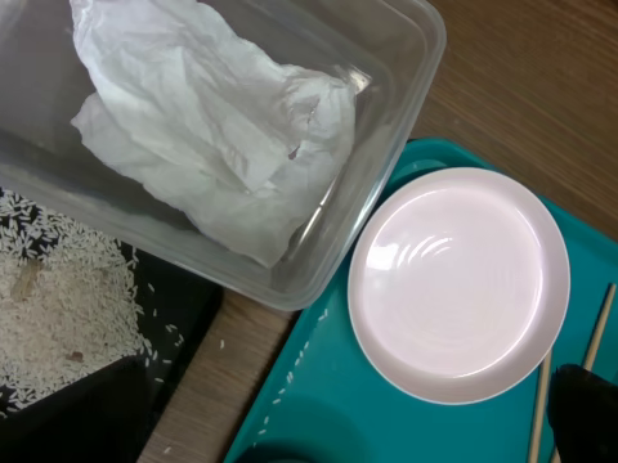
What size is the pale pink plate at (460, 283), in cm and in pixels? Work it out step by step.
Real size ≈ 19.2 cm
Edge pixels: (459, 169), (459, 403)
Size in the image = 403 − 169 = 234 px
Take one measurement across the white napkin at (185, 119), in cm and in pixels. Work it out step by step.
Real size ≈ 12.0 cm
Edge pixels: (147, 189), (233, 34)
Size in the image = √((233 − 147)² + (189 − 34)²) = 177 px
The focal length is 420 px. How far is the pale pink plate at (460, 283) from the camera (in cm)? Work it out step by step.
Distance from the camera = focal length × real size ÷ size in the image = 420 × 19.2 ÷ 234 = 34.5 cm
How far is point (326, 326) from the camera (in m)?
0.330
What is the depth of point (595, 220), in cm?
37.7
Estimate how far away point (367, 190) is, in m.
0.232
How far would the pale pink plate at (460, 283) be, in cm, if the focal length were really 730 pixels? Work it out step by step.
Distance from the camera = focal length × real size ÷ size in the image = 730 × 19.2 ÷ 234 = 59.9 cm
